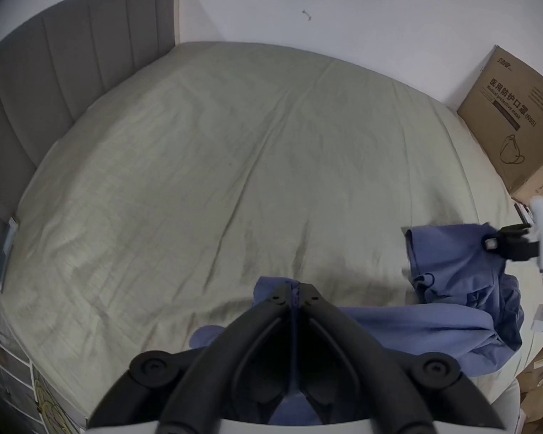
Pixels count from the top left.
- What's the distance to point 246,320 from the camera position?
- About 7.7cm
- Point 188,261 and point 188,194: which is further from the camera?
- Point 188,194
- Measure the straight-line distance from point 140,182 to point 204,79.
- About 35.1cm
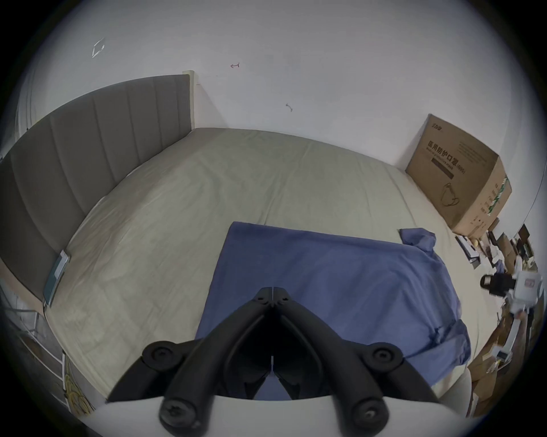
- What's the distance to point 340,213 from the camera position?
- About 41.3cm
- Point 362,297 and point 288,186: which is further from the camera?
- Point 288,186
- Measure the straight-line distance from point 208,266 to point 363,113.
- About 106.6cm
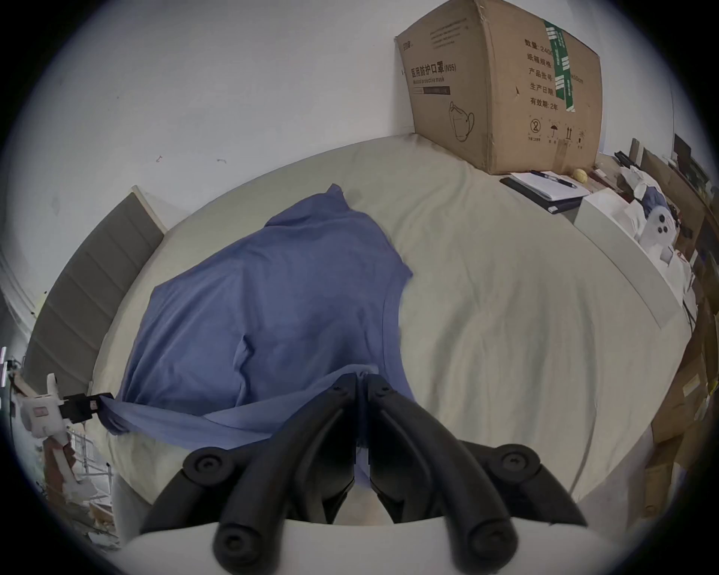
- What's the distance to point 420,117 from the camera position?
- About 69.6cm
- Point 469,164 and point 507,364: which is further from the camera?
- Point 469,164
- Measure the straight-line distance from point 507,364 to point 420,117.
- About 96.6cm
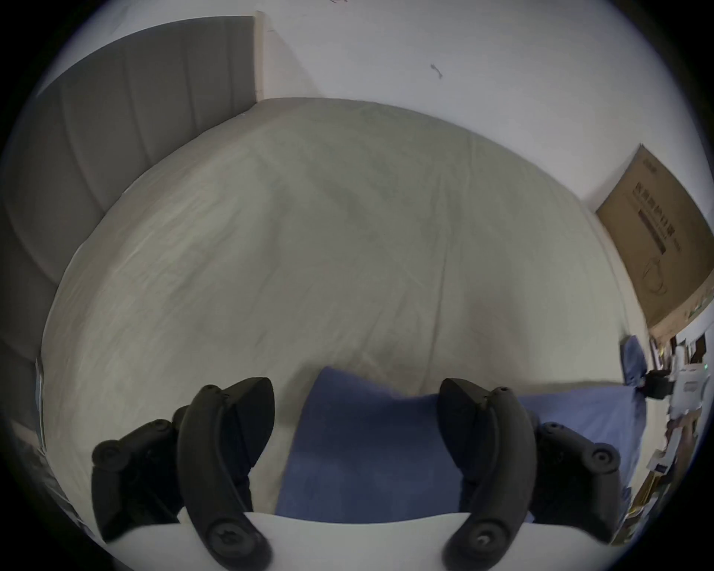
- What's the distance to point 294,374 from the camera position?
- About 11.2cm
- Point 244,416 and point 441,394: which is further from the camera?
- Point 441,394
- Measure the straight-line distance from point 345,102 to point 408,440.
- About 72.4cm
